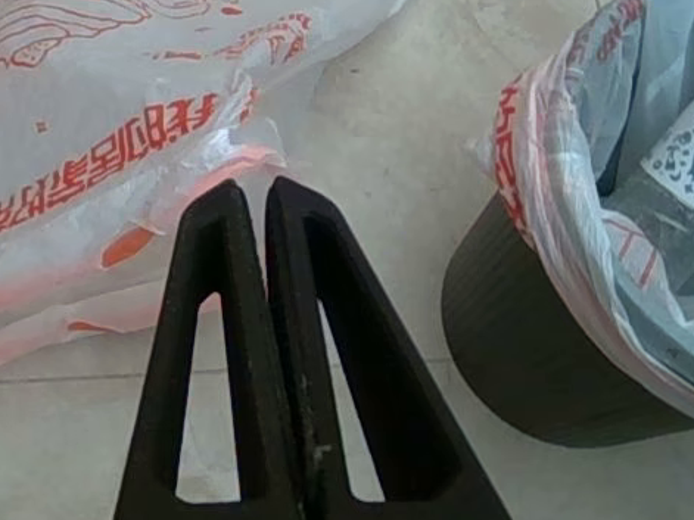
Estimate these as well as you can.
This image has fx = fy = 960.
Seen from the camera, point 512,395 lies at a depth of 71.1 cm.
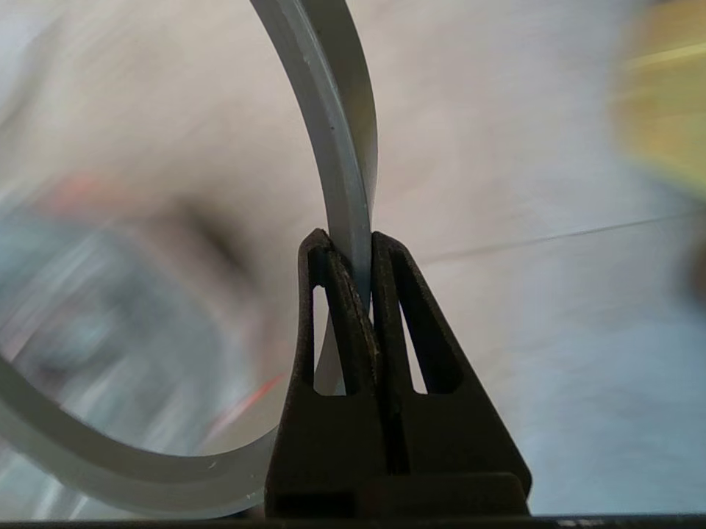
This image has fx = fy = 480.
Seen from the camera, point 545,165 lies at a depth of 55.8 cm.
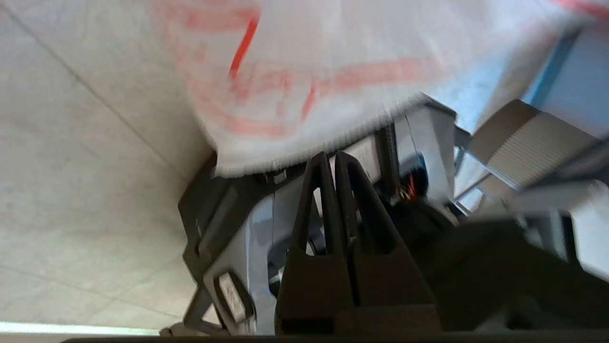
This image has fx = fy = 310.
Seen from the camera, point 449,270 lies at a depth of 27.1 cm.
